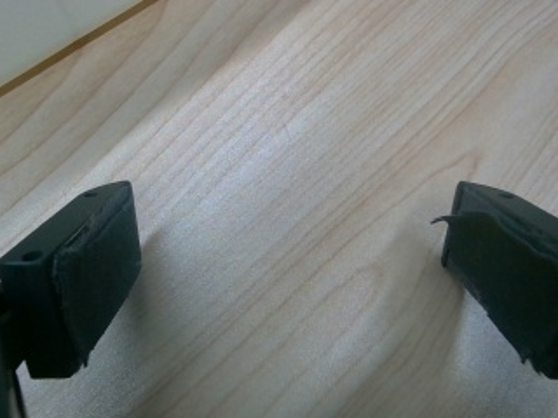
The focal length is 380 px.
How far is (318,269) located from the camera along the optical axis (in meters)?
0.099

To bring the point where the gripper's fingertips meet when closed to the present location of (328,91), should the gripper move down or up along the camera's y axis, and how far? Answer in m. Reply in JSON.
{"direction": "up", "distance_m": 0.041}

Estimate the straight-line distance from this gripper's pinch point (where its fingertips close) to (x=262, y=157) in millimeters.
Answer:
20

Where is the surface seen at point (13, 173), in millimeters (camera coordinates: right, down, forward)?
(-78, -11, 107)

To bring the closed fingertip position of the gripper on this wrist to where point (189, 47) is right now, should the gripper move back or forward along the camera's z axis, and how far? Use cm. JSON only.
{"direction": "forward", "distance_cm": 1.8}

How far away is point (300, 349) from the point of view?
9.1 centimetres

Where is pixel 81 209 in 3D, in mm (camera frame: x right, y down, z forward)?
(-40, 0, 75)

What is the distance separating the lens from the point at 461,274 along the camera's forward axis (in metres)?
0.094

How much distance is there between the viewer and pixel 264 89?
12.4 cm

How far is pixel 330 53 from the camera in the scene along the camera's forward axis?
0.132 meters

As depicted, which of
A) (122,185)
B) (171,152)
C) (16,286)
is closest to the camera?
(16,286)

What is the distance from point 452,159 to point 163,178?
86 millimetres

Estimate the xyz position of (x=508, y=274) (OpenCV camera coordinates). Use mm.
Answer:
(41, 12, 69)

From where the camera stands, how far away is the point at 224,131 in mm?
116

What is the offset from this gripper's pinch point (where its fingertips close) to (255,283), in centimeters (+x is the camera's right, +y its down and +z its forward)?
(-1.1, 1.7, -1.5)

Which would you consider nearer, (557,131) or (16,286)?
(16,286)

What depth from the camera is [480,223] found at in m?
0.075

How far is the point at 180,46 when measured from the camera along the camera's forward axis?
13.0 centimetres

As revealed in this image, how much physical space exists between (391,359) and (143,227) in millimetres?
72

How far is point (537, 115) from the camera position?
0.124 m

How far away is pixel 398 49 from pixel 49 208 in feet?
0.406

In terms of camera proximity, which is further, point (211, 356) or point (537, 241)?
point (211, 356)

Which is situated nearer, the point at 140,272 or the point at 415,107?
the point at 140,272

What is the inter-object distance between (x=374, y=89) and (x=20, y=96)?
4.55 inches

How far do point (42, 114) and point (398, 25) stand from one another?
12.6cm

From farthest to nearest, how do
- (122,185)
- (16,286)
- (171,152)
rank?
1. (171,152)
2. (122,185)
3. (16,286)
